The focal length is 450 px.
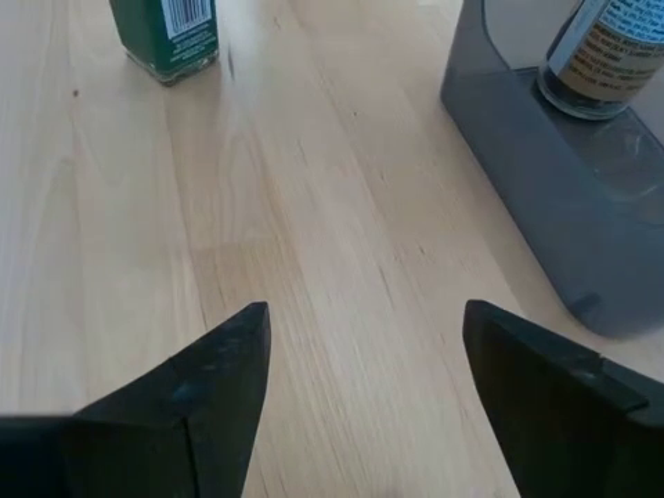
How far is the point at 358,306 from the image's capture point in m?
0.204

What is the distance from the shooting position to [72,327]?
7.21 inches

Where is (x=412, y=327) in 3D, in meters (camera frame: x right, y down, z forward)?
(0.036, 0.035, 0.203)

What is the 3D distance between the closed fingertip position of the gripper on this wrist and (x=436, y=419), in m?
0.096

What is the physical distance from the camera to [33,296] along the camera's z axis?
0.187 m

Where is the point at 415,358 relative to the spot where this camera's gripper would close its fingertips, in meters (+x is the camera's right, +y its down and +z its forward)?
(0.027, 0.029, 0.086)

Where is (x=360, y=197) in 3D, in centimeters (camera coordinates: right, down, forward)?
(1.5, -2.7, 23.5)

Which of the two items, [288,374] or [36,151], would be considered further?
[36,151]

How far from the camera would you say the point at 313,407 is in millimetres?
180

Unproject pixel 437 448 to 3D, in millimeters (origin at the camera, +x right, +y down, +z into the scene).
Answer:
(42, 79, 178)

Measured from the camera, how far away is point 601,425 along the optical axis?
0.063 m

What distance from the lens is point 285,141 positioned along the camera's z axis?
247 millimetres

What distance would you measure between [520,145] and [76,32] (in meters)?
0.264

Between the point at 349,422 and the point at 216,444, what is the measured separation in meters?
0.121

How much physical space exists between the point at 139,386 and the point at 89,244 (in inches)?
6.36

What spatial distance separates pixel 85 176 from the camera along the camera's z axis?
0.720ft

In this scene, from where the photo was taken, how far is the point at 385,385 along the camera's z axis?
18.8cm

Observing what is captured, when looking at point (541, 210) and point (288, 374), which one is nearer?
point (288, 374)

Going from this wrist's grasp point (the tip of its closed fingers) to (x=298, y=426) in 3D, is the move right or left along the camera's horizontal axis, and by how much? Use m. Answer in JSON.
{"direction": "left", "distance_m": 0.022}

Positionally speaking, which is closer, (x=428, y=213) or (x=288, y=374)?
(x=288, y=374)

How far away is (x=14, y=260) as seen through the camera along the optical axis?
0.634 feet

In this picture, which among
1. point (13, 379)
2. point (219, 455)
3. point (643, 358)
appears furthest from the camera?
point (643, 358)

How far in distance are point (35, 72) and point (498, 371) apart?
284 millimetres

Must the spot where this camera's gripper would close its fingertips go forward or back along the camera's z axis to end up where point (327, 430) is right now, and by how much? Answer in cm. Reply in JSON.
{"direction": "forward", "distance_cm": 6.7}

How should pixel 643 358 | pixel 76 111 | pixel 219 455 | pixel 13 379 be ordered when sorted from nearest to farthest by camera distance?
pixel 219 455
pixel 13 379
pixel 643 358
pixel 76 111

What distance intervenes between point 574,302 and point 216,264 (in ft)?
0.542

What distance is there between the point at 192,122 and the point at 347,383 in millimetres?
161
